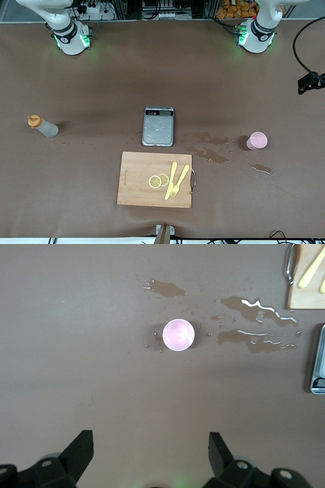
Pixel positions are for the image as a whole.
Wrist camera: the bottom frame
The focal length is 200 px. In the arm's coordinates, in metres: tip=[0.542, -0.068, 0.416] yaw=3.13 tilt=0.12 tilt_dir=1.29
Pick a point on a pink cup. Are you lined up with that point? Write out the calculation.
Pink cup: at (178, 335)
Spot straight below the gripper: (165, 359)
Gap right in the image ≈ 0.036 m
Gap up in the image ≈ 0.072 m
Image right, in the arm's axes = (cos(yaw), sin(yaw)) = (cos(3.13), sin(3.13)) = (-1.000, 0.012)
Image up, in the arm's axes = (-sin(yaw), cos(yaw)) = (-0.012, -1.000)
Move = gap right × image right + gap up × image up = 0.036 × (-1.000, 0.012) + 0.072 × (-0.012, -1.000) = (-0.037, -0.072) m
Goal = tip + move = (0.542, -0.068) + (-0.037, -0.072) = (0.505, -0.140) m
Distance to move = √((-0.037)² + (-0.072)²) = 0.081 m
Lined up (within 0.02 m)? 0.081 ≥ 0.02, so no
